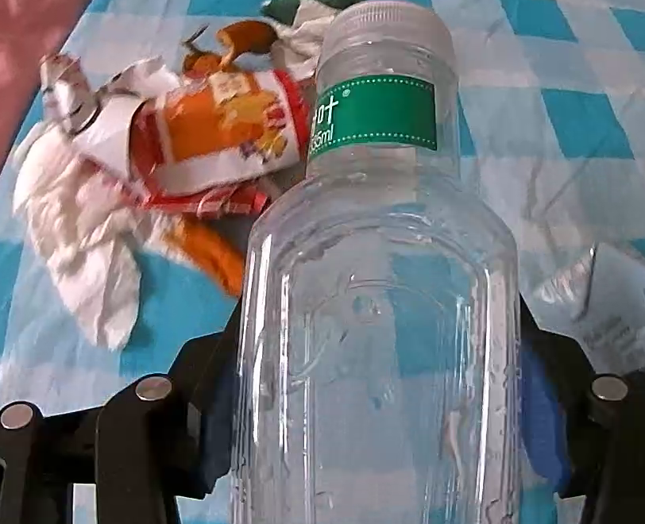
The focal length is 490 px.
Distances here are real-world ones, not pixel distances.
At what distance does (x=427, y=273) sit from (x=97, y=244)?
163 mm

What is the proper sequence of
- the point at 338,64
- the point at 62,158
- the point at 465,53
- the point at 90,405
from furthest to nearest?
the point at 465,53, the point at 62,158, the point at 90,405, the point at 338,64

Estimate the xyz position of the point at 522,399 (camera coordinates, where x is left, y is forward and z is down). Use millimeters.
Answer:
(-39, 90, 29)

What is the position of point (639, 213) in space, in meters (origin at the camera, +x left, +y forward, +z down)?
(-0.177, 0.235, -0.021)

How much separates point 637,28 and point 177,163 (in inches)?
14.77

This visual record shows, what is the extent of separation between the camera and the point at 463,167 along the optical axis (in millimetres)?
241

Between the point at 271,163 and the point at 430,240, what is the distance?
13.4 cm

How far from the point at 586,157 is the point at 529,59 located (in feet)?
0.27

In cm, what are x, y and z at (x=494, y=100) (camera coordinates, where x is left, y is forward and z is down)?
(-10.1, 26.4, -9.3)

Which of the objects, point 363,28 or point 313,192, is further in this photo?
point 363,28

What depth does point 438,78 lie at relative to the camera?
11.5 centimetres

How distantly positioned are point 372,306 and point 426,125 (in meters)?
0.05

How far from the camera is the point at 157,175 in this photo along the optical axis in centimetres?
19.9

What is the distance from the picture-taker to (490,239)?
9.3 cm

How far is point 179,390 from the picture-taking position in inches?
3.37

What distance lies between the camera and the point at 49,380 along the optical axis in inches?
6.97

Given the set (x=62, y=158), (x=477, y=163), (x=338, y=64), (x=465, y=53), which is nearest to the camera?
(x=338, y=64)

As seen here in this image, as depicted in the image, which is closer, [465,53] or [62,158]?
[62,158]

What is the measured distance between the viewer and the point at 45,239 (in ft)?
0.66

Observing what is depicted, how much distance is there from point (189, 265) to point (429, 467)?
0.497 feet

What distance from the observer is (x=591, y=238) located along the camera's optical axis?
8.91 inches

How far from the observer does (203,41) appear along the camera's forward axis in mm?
265
